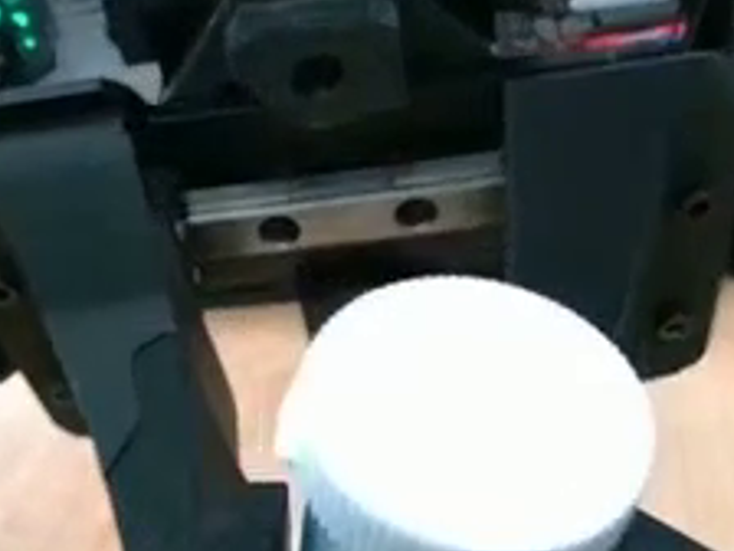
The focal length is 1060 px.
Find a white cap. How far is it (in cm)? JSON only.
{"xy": [463, 418], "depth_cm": 7.6}
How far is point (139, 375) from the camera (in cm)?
12.9
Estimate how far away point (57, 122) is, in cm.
14.4
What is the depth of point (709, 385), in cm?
44.4
